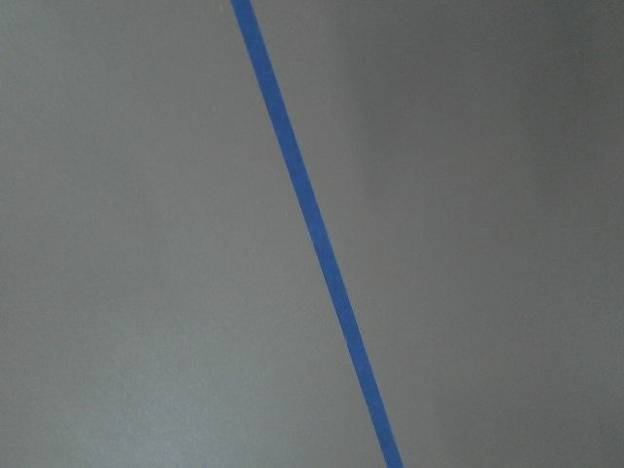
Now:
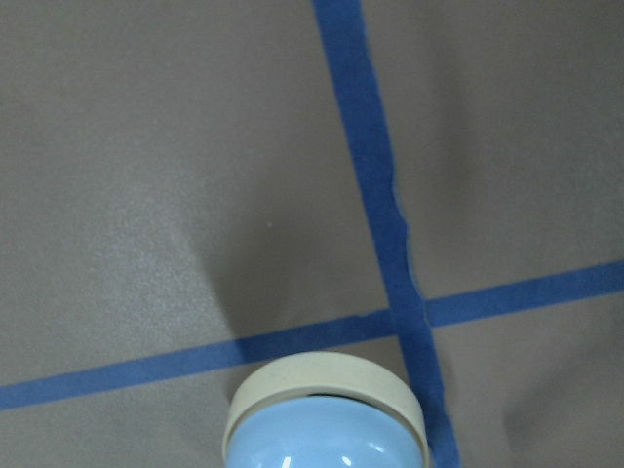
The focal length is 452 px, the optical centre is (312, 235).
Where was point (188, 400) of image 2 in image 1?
out of view
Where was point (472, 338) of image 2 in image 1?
out of view
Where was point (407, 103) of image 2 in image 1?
[409, 442]
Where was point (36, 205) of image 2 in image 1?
out of view
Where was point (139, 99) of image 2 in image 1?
[304, 444]
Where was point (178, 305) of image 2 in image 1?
out of view
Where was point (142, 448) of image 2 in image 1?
out of view
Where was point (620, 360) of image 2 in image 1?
out of view
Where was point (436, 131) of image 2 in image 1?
[421, 451]
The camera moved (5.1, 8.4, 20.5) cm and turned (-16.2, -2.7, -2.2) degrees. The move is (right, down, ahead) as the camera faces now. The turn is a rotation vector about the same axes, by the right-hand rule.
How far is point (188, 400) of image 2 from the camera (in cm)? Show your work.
Same point in image 1: out of view, so can't triangulate
Depth by eye: about 16.3 cm
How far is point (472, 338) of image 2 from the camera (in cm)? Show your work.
Same point in image 1: out of view, so can't triangulate
Depth by eye: about 14.5 cm
